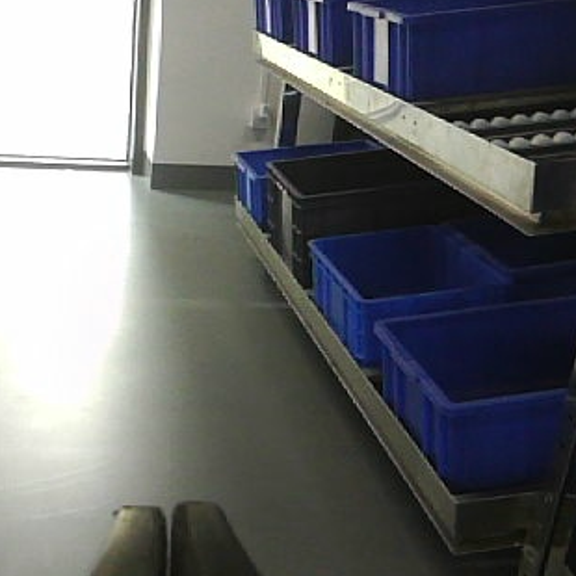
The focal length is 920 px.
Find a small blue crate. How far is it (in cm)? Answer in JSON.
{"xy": [376, 275], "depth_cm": 219.6}
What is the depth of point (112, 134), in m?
4.138
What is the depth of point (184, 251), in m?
3.169
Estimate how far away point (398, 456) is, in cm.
167.8
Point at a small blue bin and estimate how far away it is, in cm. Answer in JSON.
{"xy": [474, 378], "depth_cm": 175.1}
